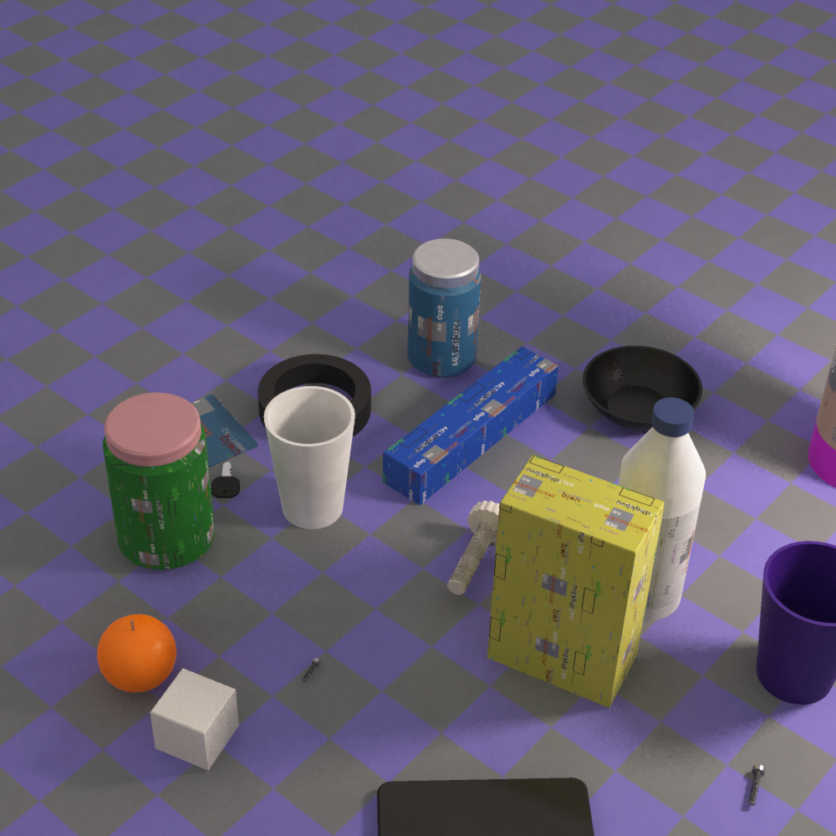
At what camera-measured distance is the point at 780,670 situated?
116.1 cm

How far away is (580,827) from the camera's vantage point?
42.79 inches

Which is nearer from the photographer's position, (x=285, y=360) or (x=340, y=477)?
(x=340, y=477)

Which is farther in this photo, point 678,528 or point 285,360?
point 285,360

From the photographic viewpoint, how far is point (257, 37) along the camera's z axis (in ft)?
6.448

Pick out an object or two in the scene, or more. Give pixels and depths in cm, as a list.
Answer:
- bolt (477, 544): 126.7 cm

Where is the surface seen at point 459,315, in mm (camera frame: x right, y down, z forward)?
(38, -95, 1413)

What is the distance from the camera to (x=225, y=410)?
4.667ft

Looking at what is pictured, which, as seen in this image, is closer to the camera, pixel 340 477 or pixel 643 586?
pixel 643 586

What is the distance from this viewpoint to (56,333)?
150.4 centimetres

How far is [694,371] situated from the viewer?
1.431m

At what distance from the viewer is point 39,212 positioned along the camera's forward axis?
1.659 metres

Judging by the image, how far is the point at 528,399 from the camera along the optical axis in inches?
55.46

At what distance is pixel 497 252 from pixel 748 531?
0.453 metres

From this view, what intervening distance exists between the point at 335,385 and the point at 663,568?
39.9cm

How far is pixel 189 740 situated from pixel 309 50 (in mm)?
1089

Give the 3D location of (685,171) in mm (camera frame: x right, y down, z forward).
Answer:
(307, -282, 1748)

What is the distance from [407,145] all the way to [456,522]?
2.013ft
